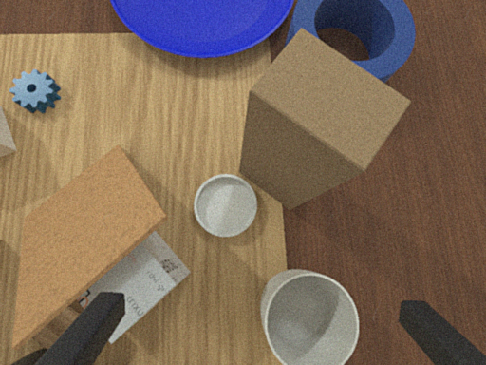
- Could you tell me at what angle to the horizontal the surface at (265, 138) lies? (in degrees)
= 90
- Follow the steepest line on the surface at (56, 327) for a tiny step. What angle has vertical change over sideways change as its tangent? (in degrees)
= 0
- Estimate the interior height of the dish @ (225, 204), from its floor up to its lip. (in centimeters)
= 0.8
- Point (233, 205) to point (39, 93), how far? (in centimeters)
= 21.5
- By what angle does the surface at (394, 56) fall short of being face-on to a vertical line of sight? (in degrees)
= 0
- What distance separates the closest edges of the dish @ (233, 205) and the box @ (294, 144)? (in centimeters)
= 0.5
